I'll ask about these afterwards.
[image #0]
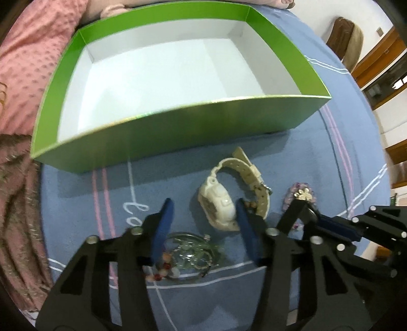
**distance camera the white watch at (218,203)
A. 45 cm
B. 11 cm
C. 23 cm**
B

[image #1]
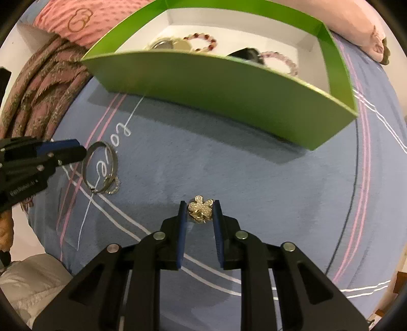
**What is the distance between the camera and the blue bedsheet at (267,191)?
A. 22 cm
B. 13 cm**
B

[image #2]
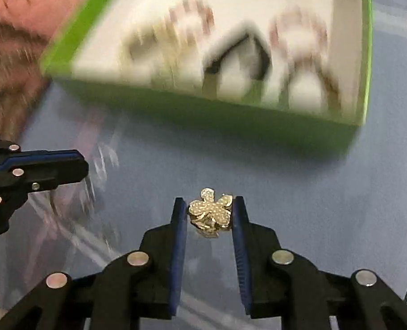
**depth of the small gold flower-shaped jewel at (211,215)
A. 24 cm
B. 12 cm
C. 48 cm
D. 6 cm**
B

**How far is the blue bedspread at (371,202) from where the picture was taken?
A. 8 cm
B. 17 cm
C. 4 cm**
B

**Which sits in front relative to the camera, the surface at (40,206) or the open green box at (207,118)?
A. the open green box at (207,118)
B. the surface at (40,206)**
A

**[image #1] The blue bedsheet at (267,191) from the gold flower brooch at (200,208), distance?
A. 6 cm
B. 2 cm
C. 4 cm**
A

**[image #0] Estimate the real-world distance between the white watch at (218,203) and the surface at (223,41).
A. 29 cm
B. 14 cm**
A

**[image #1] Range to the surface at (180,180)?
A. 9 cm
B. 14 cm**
B

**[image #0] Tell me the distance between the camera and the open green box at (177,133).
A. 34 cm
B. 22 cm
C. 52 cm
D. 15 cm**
D

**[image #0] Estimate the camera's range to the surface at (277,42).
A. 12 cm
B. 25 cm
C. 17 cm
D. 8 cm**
C

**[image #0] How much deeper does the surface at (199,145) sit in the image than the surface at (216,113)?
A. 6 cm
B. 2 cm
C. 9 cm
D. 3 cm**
A

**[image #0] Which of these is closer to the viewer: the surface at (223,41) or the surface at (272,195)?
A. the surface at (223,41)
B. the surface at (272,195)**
B

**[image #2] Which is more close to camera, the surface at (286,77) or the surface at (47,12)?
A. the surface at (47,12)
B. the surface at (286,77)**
B

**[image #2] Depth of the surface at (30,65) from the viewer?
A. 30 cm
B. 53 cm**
A

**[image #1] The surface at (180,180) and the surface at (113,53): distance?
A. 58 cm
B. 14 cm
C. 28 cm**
B

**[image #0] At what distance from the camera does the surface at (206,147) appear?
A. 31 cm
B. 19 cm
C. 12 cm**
B

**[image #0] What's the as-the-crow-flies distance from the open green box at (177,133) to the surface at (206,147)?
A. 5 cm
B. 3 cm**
A

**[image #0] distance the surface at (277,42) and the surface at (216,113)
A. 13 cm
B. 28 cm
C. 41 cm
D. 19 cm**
D

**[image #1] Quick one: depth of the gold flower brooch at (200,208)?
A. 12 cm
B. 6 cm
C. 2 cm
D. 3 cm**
A

